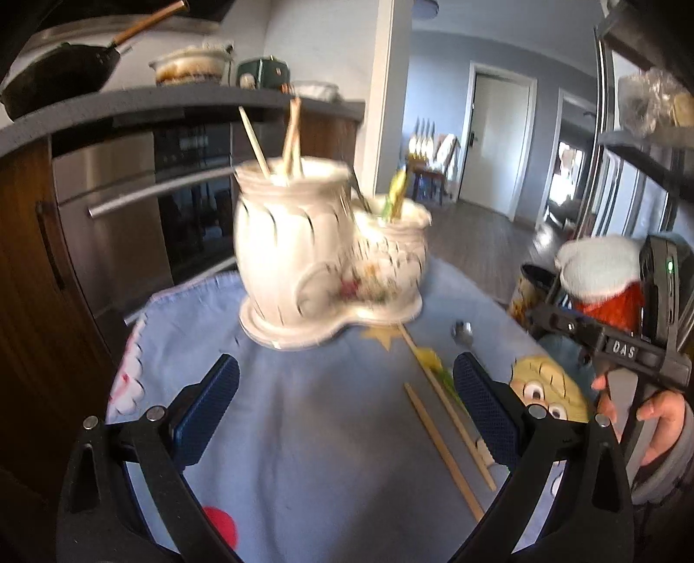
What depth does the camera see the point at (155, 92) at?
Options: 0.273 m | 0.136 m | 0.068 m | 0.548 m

0.273 m

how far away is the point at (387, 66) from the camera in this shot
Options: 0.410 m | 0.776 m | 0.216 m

0.776 m

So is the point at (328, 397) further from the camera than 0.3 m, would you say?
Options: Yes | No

No

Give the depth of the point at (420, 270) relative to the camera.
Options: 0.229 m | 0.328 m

0.229 m

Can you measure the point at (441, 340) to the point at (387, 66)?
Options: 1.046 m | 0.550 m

1.046 m

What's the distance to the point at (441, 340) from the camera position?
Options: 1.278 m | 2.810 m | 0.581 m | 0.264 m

0.264 m

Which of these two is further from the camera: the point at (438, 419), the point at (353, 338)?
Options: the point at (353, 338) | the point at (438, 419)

the point at (353, 338)

